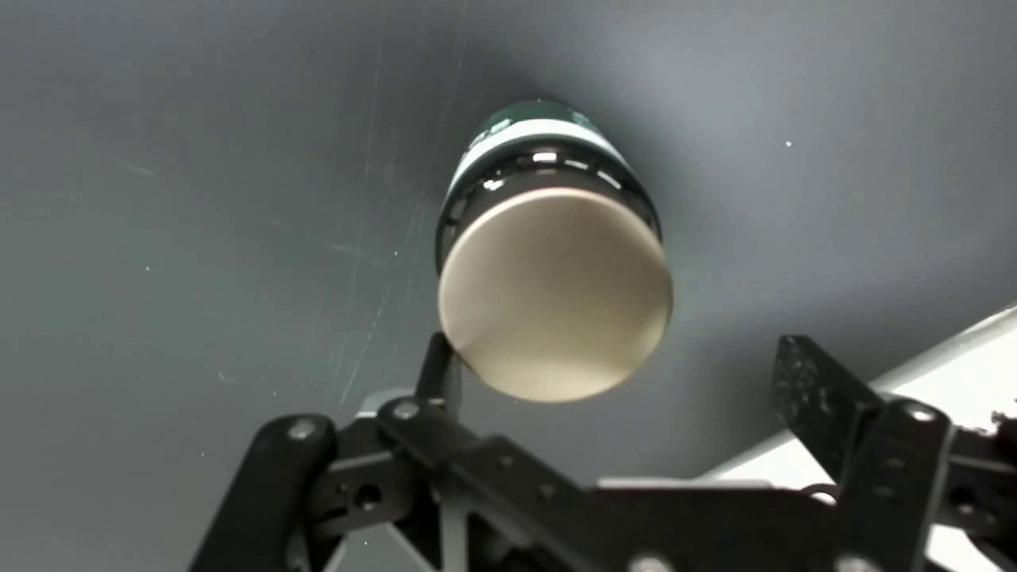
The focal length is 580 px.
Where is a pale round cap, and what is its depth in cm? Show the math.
Position in the image: (556, 296)
Opposite edges: (472, 368), (641, 219)
Span in the image = √((641 - 472)² + (368 - 219)²) = 225 px
Physical span ≈ 5.5 cm
Distance from the camera = focal length × physical span / span in the image = 580 × 5.5 / 225 = 14.2 cm
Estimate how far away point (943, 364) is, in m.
0.274
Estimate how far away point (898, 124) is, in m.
0.230
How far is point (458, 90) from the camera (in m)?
0.225
